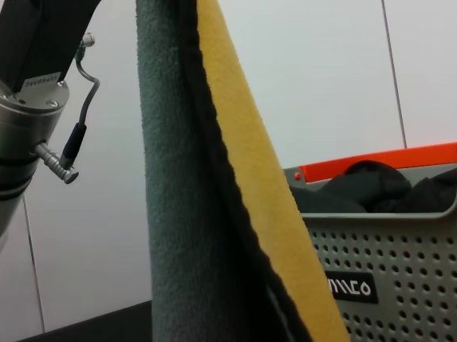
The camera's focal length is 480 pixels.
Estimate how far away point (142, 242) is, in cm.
84.7
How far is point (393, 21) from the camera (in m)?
0.647
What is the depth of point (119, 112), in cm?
84.4
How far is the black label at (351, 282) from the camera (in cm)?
39.4
